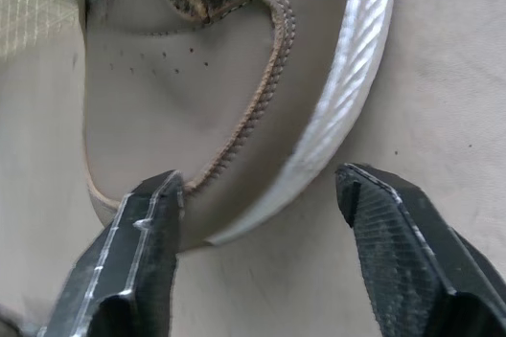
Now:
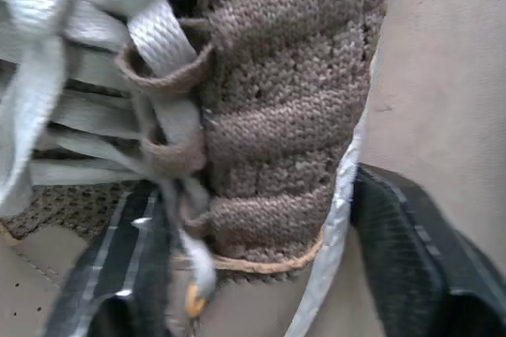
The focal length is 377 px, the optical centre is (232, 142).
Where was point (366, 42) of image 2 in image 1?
out of view
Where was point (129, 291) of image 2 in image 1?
on the gripper
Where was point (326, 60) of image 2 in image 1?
out of view
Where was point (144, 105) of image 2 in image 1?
out of view
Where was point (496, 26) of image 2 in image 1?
out of view
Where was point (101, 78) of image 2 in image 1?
out of view
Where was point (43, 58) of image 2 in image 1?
out of view
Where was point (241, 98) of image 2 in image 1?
out of view
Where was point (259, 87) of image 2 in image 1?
out of view
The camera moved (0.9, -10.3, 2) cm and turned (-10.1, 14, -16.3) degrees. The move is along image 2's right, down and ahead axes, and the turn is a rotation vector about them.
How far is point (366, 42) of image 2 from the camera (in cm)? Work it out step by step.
In image 1: out of view, so can't triangulate
Depth ≈ 7.7 cm
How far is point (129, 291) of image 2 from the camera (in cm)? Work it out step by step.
In image 1: it moves with the camera, so can't triangulate
Depth ≈ 6.2 cm
